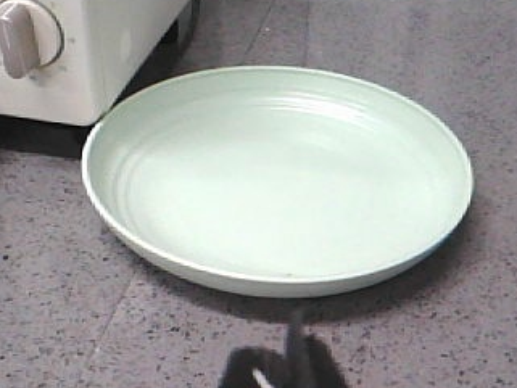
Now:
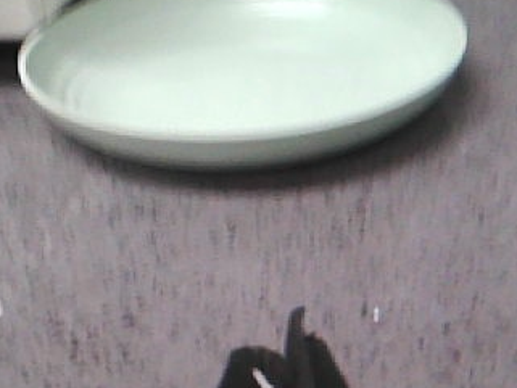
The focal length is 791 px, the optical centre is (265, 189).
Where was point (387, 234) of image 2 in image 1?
[381, 384]
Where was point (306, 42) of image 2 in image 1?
[331, 150]
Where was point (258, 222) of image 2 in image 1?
hidden
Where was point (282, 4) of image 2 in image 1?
[314, 105]
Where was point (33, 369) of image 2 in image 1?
out of view
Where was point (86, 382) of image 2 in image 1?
out of view
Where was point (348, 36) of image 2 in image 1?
[369, 150]
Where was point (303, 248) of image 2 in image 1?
out of view
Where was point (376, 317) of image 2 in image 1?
out of view
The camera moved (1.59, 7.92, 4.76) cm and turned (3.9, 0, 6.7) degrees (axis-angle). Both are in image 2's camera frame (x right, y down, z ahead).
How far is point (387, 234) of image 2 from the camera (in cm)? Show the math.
In image 1: (381, 384)
Lens distortion: small
Without the rotation = (381, 384) rotated by (-3.9, 0, -6.7) degrees = (409, 427)
Shift in y = 427 - 234 = 193 px
Pixels from centre = 427 - 189 = 238 px
Depth = (focal length * move down - pixels from centre * move ahead) / shift = (791 * 7.92 - 238 * 4.76) / 193 = (6264.72 - 1132.88) / 193 = 5131.84 / 193 = 26.6 cm
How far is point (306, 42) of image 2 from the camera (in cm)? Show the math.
In image 1: (331, 150)
Lens distortion: small
Without the rotation = (331, 150) rotated by (-3.9, 0, -6.7) degrees = (329, 196)
Shift in y = 196 - 42 = 154 px
Pixels from centre = 196 - 189 = 7 px
Depth = (focal length * move down - pixels from centre * move ahead) / shift = (791 * 7.92 - 7 * 4.76) / 154 = (6264.72 - 33.32) / 154 = 6231.4 / 154 = 40.5 cm
